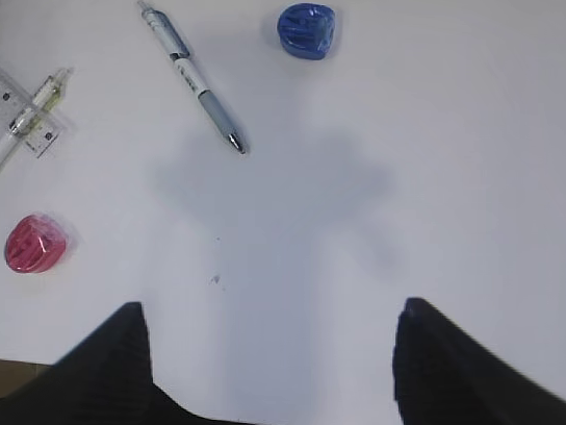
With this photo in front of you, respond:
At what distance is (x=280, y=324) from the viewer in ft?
1.20

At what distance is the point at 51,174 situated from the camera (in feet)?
1.31

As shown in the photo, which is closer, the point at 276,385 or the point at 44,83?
the point at 276,385

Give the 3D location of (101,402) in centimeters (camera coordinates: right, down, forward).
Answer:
(-3.2, 3.3, 8.9)

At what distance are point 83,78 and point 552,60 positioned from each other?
35.1 centimetres

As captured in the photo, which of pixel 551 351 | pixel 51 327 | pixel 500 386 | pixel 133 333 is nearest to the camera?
pixel 500 386

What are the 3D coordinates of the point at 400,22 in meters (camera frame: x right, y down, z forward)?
(0.086, -0.141, 0.380)

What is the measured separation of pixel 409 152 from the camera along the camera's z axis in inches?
14.53

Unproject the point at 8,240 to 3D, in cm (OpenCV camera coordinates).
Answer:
(-20.4, 2.0, 37.9)

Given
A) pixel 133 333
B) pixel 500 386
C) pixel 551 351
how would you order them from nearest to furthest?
pixel 500 386 → pixel 133 333 → pixel 551 351

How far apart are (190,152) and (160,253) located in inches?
3.14

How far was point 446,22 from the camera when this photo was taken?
37.6 centimetres

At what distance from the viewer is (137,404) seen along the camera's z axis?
10.9 cm

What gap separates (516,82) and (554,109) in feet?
0.10

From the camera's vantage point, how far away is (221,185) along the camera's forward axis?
15.05 inches

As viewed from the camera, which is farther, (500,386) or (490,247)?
(490,247)

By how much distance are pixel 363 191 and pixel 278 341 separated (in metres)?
0.12

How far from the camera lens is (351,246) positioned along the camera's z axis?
14.42 inches

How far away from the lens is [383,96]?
376mm

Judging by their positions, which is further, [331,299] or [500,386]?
[331,299]

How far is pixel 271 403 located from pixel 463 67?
276 millimetres

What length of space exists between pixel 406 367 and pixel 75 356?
2.65 inches

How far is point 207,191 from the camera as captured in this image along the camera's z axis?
383 millimetres
